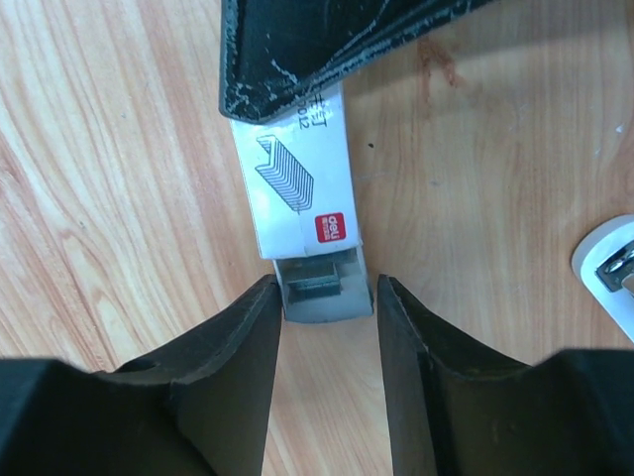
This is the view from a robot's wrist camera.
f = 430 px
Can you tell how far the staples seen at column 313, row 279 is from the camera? approx. 13.7 cm
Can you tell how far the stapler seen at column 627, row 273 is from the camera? approx. 13.9 cm
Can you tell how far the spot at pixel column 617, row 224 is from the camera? approx. 13.6 cm
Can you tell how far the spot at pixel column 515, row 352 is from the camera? approx. 16.4 cm
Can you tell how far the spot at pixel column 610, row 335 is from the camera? approx. 16.1 cm
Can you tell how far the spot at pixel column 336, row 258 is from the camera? approx. 13.5 cm
